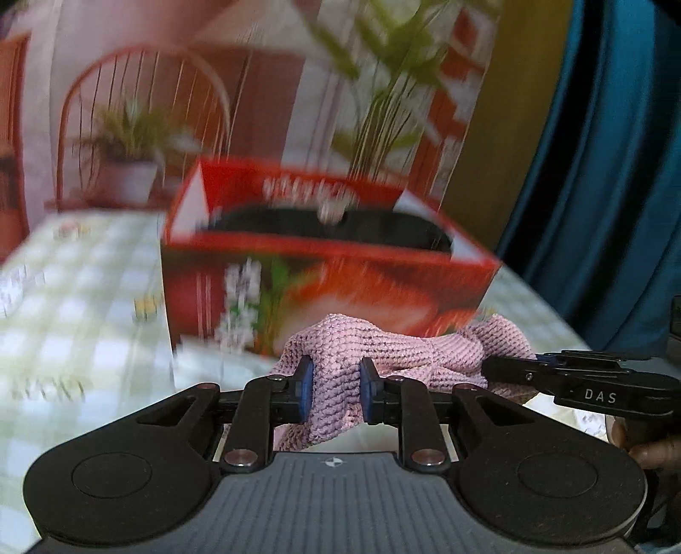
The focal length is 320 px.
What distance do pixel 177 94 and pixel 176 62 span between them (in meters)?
0.071

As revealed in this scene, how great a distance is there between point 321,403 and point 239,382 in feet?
0.321

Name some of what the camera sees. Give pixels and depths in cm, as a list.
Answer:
- pink knitted cloth (340, 353): 14.2 cm

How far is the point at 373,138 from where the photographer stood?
2.027ft

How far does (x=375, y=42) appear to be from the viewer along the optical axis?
0.494m

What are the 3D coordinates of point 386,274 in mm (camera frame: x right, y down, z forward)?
(43, -11, 260)

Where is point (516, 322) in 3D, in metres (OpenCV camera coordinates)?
(0.305, 0.058, 0.466)

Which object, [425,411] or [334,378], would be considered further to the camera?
[334,378]

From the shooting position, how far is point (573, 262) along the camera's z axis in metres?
0.535

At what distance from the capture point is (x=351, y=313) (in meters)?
0.276

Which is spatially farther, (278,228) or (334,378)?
(278,228)

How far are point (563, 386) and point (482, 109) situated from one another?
71.4 cm

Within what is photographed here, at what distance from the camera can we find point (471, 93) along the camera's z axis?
22.87 inches

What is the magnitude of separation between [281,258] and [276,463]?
17.9cm

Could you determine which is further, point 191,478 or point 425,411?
point 425,411

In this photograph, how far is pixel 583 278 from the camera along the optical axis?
19.85 inches

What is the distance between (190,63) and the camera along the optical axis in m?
0.450

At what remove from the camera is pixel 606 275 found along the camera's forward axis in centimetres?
46.1
